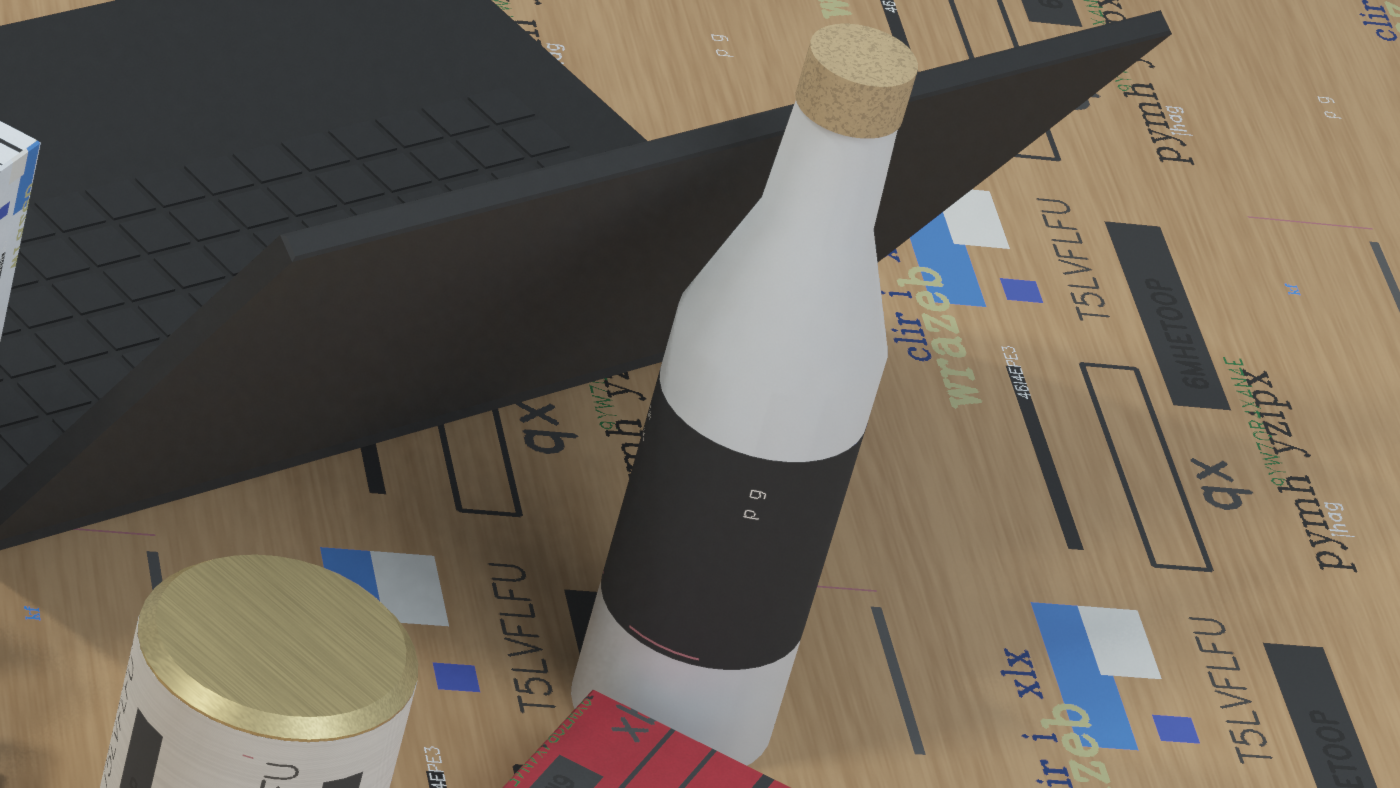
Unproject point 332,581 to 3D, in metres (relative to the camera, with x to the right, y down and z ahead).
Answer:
(-0.097, 0.049, 1.608)

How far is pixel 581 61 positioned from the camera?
2.050 m

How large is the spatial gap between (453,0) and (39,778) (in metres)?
0.436

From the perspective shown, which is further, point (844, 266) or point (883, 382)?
point (883, 382)

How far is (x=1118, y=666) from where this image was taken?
1.845m

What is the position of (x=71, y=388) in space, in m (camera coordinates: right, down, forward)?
(-0.187, -0.002, 1.814)

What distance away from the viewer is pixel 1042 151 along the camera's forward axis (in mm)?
2071

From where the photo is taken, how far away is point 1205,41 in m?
2.155

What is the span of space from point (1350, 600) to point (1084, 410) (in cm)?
11.1

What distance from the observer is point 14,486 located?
5.677ft

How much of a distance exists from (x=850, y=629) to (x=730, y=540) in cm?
13.3

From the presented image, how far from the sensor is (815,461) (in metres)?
1.694

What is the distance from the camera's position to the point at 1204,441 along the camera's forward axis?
195.3cm

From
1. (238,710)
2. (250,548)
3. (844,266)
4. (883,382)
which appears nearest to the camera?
(238,710)

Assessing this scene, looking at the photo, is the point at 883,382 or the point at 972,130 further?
the point at 883,382

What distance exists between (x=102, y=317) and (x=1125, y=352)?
34.7 cm

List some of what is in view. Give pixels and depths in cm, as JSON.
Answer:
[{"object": "bottle", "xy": [756, 422], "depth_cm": 168.2}]

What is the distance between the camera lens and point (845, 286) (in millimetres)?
1671
